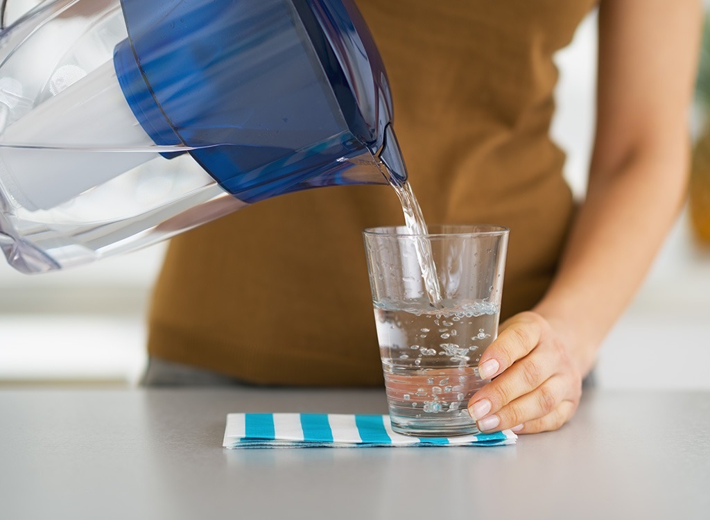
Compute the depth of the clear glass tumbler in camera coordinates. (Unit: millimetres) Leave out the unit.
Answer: 781
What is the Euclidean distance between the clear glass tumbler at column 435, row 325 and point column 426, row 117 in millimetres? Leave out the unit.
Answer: 316
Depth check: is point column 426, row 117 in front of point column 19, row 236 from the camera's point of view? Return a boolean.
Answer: false
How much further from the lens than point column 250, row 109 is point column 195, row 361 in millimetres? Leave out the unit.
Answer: 341
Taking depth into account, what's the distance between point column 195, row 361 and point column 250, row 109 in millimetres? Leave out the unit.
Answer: 385
